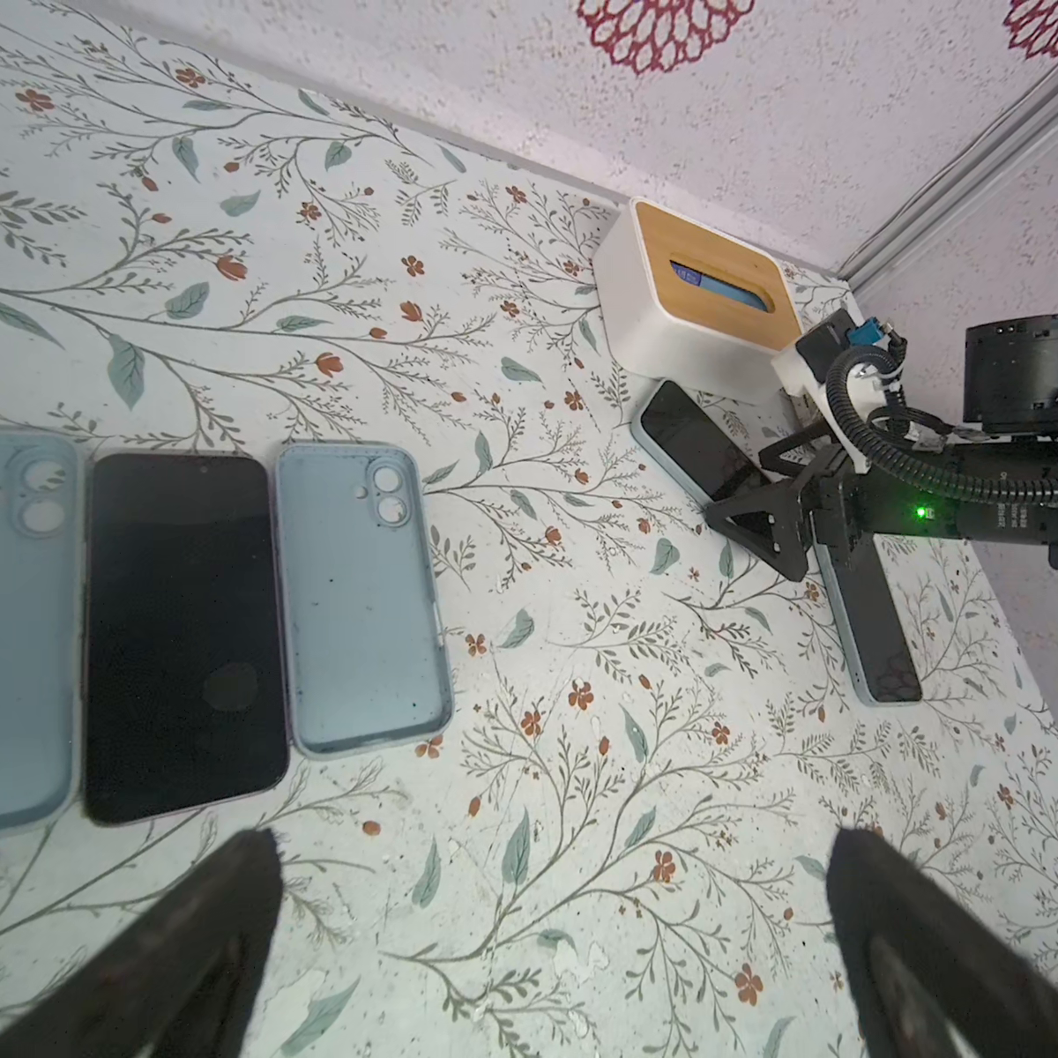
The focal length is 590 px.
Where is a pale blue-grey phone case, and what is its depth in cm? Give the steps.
Pixel: (361, 619)
Endpoints: (351, 443), (374, 744)
Span in the image = √((374 − 351)² + (744 − 443)²) = 302 px
Actual span ≈ 14.9 cm
Distance from the camera = focal length × actual span / span in the image = 590 × 14.9 / 302 = 29.1 cm
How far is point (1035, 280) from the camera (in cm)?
66.7
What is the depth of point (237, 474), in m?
0.291
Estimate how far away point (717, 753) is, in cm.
36.6
